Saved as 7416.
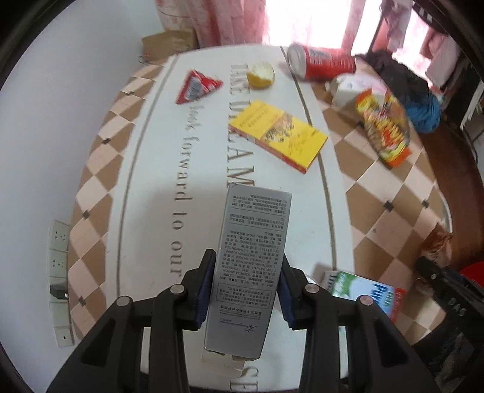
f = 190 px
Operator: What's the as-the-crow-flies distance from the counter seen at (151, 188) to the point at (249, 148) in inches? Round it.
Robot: 5
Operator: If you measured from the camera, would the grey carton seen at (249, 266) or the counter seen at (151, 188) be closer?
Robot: grey carton
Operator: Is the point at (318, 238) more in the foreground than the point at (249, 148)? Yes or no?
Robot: yes
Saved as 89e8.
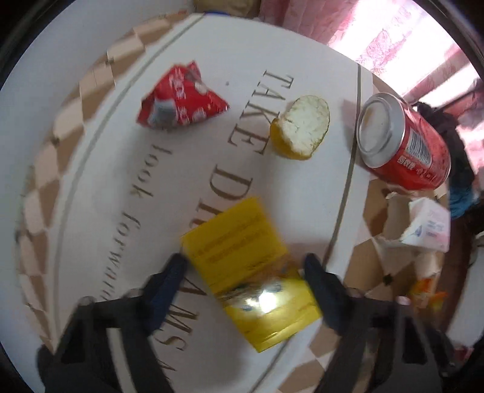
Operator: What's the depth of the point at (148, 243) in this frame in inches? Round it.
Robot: 4
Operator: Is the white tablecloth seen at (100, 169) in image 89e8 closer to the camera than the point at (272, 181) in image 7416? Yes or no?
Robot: yes
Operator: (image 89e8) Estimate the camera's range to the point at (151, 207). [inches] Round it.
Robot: 4
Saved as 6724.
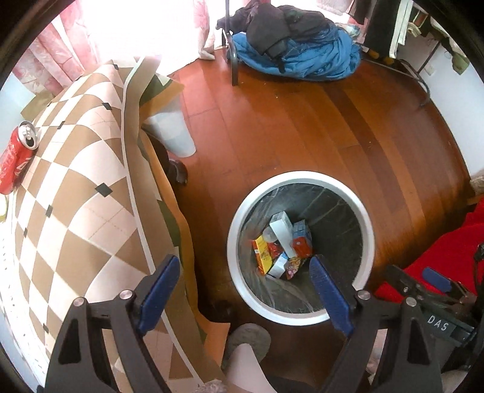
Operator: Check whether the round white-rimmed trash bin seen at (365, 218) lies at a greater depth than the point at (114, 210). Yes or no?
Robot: yes
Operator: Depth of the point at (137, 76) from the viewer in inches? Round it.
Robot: 9
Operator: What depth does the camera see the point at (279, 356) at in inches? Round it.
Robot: 18
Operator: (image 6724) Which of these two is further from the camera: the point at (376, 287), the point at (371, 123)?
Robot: point at (371, 123)
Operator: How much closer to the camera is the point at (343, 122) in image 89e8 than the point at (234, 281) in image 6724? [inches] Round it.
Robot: 5
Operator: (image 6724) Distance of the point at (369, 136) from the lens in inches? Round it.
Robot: 25
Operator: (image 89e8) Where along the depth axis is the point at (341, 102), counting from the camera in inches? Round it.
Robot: 5
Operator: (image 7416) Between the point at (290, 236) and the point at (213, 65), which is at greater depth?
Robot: point at (213, 65)
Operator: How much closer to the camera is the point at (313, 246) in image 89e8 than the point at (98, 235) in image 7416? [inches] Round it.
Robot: 3
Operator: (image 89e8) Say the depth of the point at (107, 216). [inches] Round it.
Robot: 4
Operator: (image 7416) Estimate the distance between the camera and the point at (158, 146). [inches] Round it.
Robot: 8
